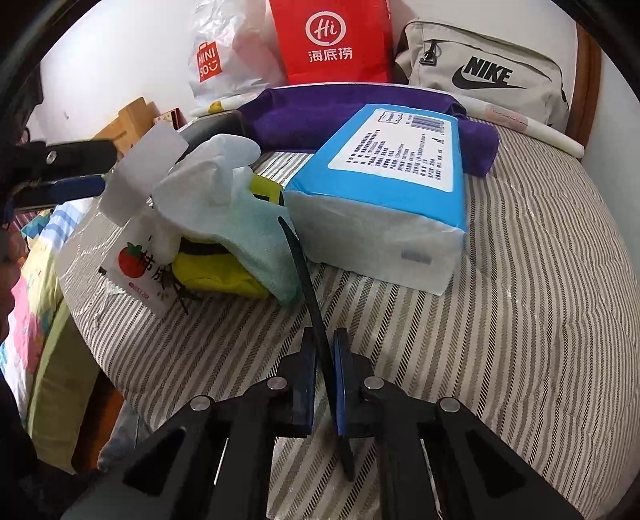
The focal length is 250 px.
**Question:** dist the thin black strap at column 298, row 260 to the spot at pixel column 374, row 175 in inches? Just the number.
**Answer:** 2.4

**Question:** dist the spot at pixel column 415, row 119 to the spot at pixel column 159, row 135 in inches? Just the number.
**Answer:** 7.0

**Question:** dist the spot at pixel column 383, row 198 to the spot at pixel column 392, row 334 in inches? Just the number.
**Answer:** 2.8

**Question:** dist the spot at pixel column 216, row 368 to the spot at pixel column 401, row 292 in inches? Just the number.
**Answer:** 4.6

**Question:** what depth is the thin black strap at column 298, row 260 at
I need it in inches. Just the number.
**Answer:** 5.3

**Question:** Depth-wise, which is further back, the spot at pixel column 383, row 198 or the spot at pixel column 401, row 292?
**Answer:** spot at pixel column 401, row 292

